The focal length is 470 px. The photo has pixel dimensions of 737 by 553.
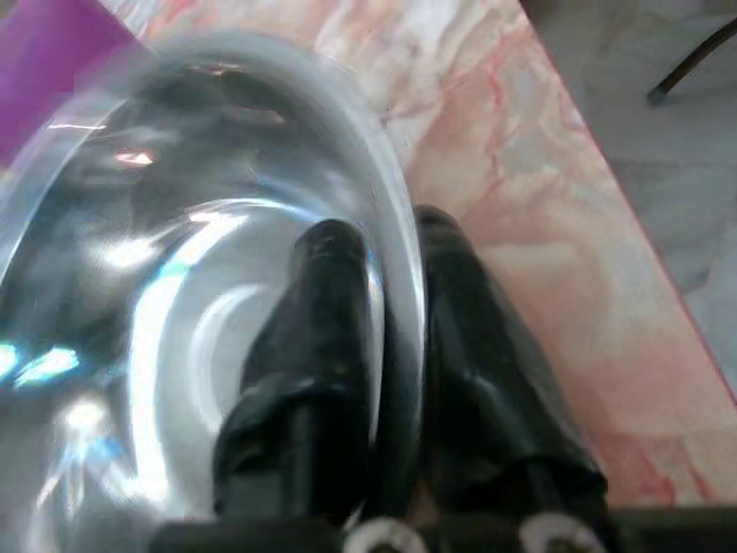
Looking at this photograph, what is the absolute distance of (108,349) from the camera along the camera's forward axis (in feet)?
0.465

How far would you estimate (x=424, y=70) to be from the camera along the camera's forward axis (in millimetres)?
157

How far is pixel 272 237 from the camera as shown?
13.2 cm

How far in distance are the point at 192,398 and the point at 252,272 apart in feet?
0.130

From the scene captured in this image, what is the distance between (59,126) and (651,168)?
0.935 metres

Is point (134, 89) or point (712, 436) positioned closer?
point (712, 436)

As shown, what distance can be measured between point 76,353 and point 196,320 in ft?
0.125

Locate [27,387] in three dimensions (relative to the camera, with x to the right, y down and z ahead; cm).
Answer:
(-9.7, 3.3, 13.3)

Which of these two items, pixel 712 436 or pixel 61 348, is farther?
pixel 61 348

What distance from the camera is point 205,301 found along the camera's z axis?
0.138 meters

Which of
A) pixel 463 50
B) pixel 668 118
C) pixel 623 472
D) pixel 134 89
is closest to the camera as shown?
pixel 623 472

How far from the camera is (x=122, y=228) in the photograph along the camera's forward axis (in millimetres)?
141

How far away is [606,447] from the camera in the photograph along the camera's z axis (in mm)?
86

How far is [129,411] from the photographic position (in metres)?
0.136

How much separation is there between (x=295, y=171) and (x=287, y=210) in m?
0.012

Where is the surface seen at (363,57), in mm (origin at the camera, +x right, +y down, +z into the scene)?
(-1, -84, 180)

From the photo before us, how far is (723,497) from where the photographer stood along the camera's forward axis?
0.077m

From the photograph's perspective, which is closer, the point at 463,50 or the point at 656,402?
the point at 656,402

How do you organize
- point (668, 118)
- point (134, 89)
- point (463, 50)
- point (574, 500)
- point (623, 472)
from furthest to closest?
point (668, 118) → point (463, 50) → point (134, 89) → point (623, 472) → point (574, 500)

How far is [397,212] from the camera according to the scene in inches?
2.85

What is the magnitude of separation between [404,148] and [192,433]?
10.5cm

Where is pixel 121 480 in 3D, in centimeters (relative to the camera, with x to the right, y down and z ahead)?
(-6.7, 5.7, 12.8)
